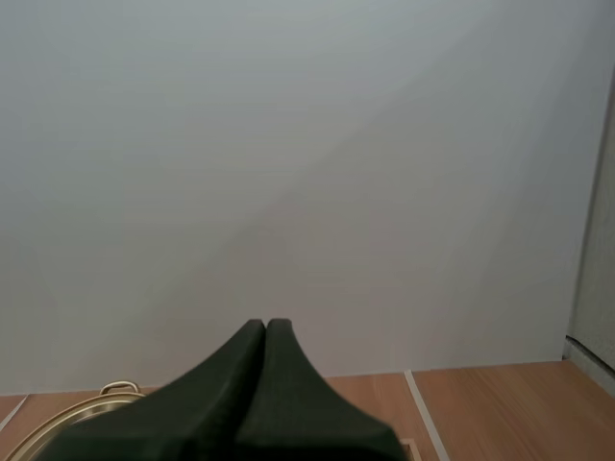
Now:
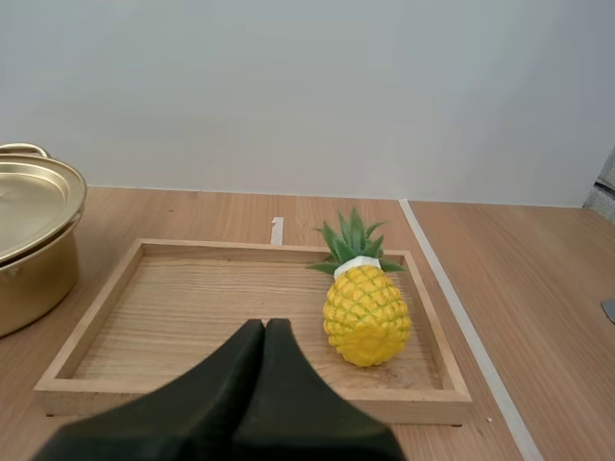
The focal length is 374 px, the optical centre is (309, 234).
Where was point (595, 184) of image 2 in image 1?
[566, 338]
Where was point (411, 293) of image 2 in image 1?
out of view
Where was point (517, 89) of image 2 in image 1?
[479, 284]
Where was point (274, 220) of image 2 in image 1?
hidden
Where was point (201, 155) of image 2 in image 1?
hidden
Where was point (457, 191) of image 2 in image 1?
[452, 360]
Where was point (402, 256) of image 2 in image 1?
[408, 445]
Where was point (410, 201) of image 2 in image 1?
[414, 372]
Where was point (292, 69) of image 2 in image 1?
[307, 292]
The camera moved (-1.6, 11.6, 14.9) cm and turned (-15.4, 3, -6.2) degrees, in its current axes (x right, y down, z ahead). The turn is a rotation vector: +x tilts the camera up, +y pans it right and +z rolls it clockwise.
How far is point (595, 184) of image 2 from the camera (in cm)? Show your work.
In image 1: (566, 338)
Lens distortion: small
Corrected for the turn = (566, 338) rotated by (15.4, -3, 6.2) degrees = (521, 257)
Shift in x = 521 - 595 = -74 px
Pixels from centre = 521 - 309 = 212 px
Depth = (focal length * move right - pixels from centre * move ahead) / shift = (374 * (-1.6) - 212 * 14.9) / (-74) = (-598.4 - 3158.8) / (-74) = -3757.2 / (-74) = 50.8 cm
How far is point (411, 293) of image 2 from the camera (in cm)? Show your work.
In image 1: out of view, so can't triangulate
Depth: about 32.6 cm
